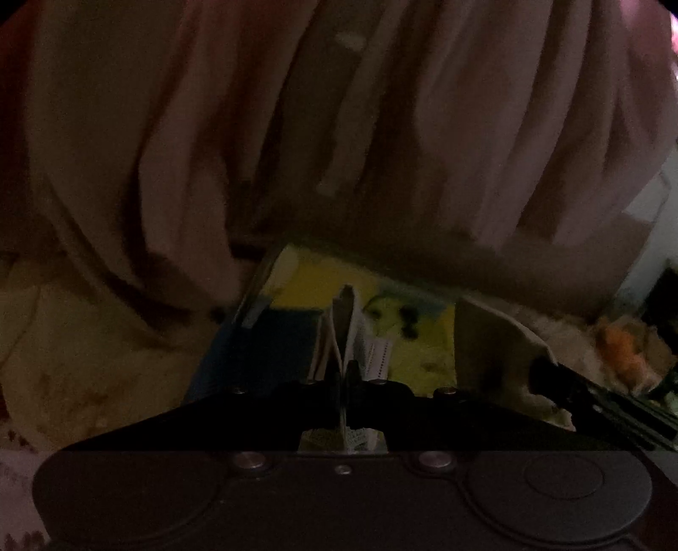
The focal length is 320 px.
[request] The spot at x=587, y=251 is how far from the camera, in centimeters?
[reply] 43.9
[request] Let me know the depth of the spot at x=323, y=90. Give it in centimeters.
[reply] 29.4
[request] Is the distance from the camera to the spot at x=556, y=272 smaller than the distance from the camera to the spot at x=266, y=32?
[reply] No.
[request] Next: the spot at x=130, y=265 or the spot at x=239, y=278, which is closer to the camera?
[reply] spot at x=130, y=265
